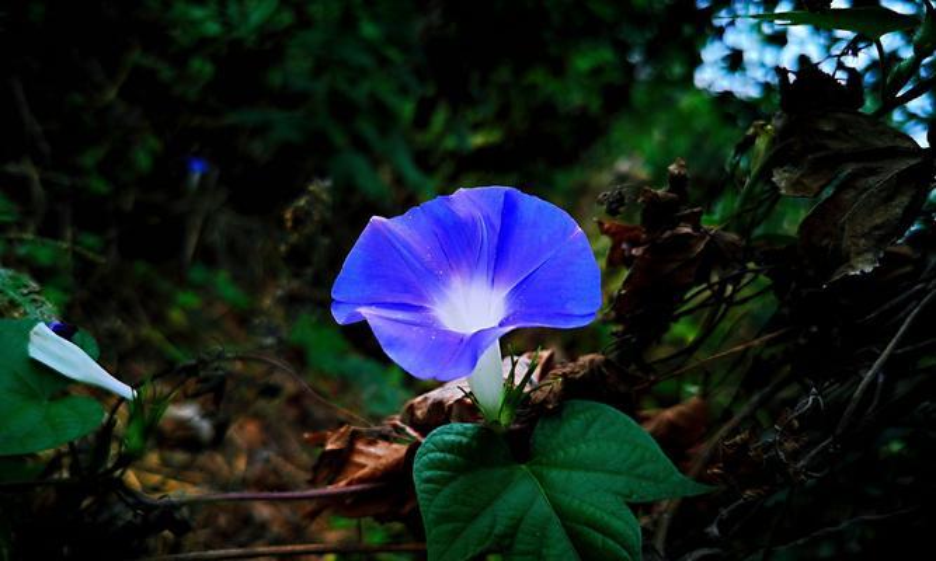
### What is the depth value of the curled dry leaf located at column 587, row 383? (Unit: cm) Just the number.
22.4

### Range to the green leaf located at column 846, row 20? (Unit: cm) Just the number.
20.1

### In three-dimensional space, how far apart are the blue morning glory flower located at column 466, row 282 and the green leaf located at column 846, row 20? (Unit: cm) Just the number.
10.2

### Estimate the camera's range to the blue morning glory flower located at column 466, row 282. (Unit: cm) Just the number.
20.7

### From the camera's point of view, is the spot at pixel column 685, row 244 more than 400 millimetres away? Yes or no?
No.

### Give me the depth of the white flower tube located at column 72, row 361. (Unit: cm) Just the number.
19.8

